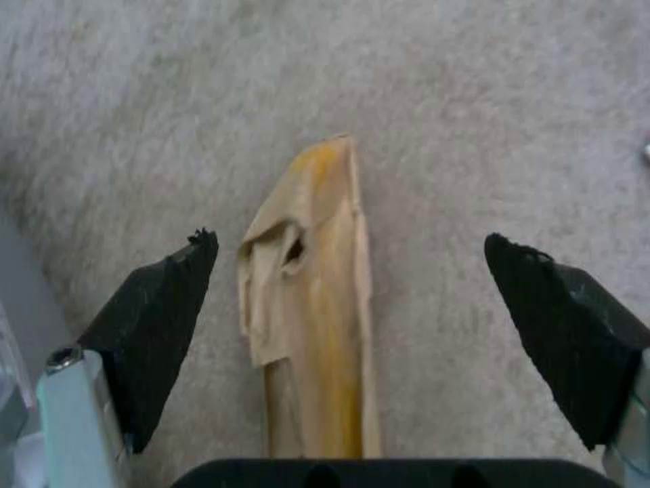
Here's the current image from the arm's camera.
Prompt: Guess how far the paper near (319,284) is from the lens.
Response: 159 millimetres

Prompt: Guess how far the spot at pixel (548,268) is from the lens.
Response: 91 millimetres

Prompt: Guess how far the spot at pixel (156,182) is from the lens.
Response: 211 millimetres

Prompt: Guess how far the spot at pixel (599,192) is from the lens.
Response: 215 millimetres

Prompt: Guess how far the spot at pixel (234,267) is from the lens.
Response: 202 millimetres

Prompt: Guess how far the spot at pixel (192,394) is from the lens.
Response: 189 millimetres

